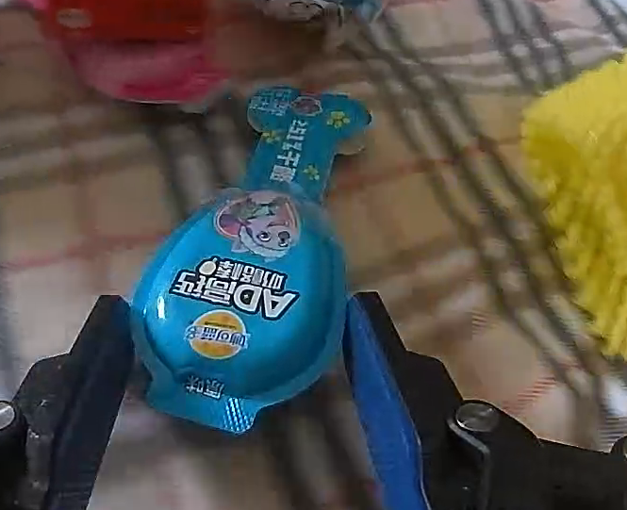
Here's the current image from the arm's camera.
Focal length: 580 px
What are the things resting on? They are resting on a beige plaid cloth with dark and red stripes.
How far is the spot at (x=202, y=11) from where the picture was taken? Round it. 6 inches
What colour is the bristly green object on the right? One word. Yellow
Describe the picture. A gripper's two jaws are on either side of a shiny blue snack package with a cartoon character on it, with a bristly yellow object to the right and red and pink items behind.
